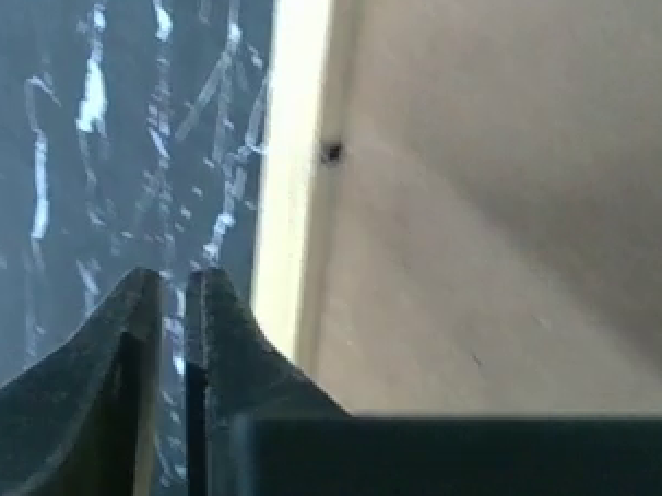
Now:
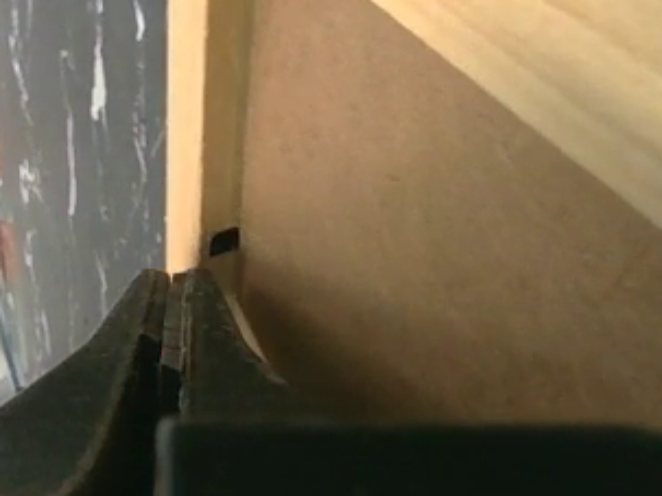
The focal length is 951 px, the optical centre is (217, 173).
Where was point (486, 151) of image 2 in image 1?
[614, 0]
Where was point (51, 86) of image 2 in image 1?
[8, 118]
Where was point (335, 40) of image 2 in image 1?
out of view
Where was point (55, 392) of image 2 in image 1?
on the gripper
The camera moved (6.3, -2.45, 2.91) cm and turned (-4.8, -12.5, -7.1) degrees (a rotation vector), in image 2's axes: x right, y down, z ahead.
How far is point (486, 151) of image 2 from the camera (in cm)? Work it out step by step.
Same point in image 1: (614, 0)
Lens distortion: small
Corrected for the turn = (614, 0) rotated by (4.8, 12.5, 7.1) degrees = (925, -40)
Parallax in x = 925 - 486 = 439 px
Pixels from centre = 925 - 217 = 708 px
Depth = (focal length · move right - pixels from centre · move ahead) / parallax = (951 · 6.3 - 708 · 2.91) / 439 = (5991.3 - 2060.28) / 439 = 3931.02 / 439 = 9.0 cm
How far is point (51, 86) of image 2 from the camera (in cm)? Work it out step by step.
Same point in image 1: (8, 118)
Lens distortion: small
Corrected for the turn = (8, 118) rotated by (4.8, 12.5, 7.1) degrees = (231, 27)
Parallax in x = 231 - 51 = 180 px
Pixels from centre = 231 - 217 = 14 px
Depth = (focal length · move right - pixels from centre · move ahead) / parallax = (951 · 6.3 - 14 · 2.91) / 180 = (5991.3 - 40.74) / 180 = 5950.56 / 180 = 33.1 cm
